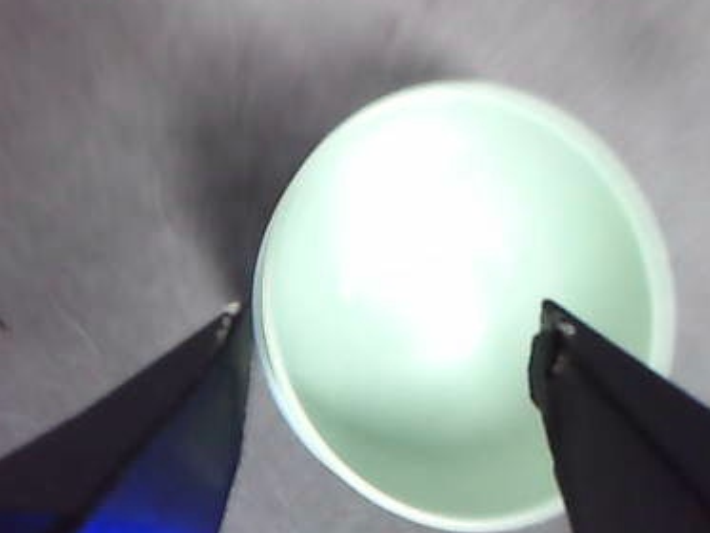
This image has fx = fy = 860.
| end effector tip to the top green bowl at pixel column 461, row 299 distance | 21.9 centimetres. |
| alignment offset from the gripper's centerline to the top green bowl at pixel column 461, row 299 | 2.7 centimetres to the right, 10.4 centimetres down. |
